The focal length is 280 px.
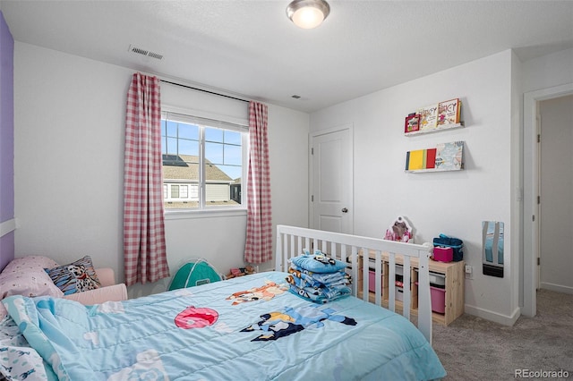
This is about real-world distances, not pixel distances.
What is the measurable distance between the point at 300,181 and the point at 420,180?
5.89ft

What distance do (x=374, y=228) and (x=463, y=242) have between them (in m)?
1.01

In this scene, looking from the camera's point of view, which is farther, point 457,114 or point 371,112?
point 371,112

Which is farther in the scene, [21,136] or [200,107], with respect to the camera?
[200,107]

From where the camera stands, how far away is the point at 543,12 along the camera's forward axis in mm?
1988

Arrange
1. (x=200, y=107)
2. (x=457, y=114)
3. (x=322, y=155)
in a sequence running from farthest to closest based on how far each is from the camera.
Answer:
(x=322, y=155)
(x=200, y=107)
(x=457, y=114)

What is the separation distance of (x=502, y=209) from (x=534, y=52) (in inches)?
58.3

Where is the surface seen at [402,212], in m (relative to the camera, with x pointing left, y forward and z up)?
(-1.38, 3.31, -0.26)

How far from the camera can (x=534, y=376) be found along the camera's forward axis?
182 centimetres

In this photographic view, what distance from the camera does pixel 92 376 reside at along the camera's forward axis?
3.43 ft

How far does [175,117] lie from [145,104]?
380mm

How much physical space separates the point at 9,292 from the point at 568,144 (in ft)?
17.3

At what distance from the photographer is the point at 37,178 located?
2.43 metres

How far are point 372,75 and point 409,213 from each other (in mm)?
1629

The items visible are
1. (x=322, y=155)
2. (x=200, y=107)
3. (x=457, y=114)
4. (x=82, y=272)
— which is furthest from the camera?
(x=322, y=155)

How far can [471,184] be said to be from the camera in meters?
2.76

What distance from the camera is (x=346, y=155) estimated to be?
13.0 ft

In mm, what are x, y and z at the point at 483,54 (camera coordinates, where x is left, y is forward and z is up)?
(-1849, 2611, 1285)

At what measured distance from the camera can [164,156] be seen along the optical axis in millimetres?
3227

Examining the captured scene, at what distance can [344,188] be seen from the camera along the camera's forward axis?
397cm

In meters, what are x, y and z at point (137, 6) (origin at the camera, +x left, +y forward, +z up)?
(1.04, 1.94, 1.28)

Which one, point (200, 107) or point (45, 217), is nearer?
point (45, 217)

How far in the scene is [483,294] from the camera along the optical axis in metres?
2.69
